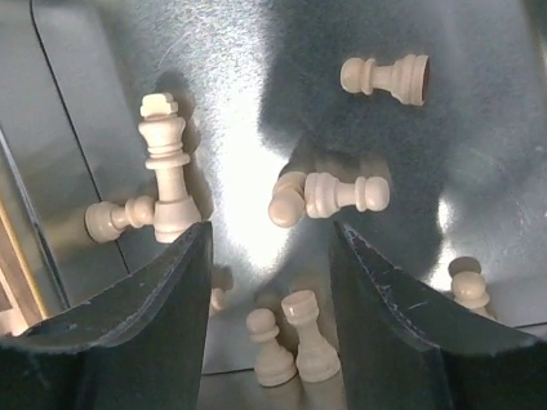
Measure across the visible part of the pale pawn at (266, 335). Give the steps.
Actual size ~ 2.9 cm
Edges: (260, 308), (279, 384)
Apparent size = sqrt((279 - 260)**2 + (384 - 308)**2) = 78 px
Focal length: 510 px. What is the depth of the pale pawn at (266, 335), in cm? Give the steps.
Distance = focal length * actual size / apparent size = 510 * 2.9 / 78 = 19.0 cm
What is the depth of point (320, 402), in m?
0.173
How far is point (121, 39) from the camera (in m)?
0.191
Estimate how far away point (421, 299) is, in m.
0.087
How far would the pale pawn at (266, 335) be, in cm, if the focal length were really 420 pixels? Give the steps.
Distance = focal length * actual size / apparent size = 420 * 2.9 / 78 = 15.6 cm
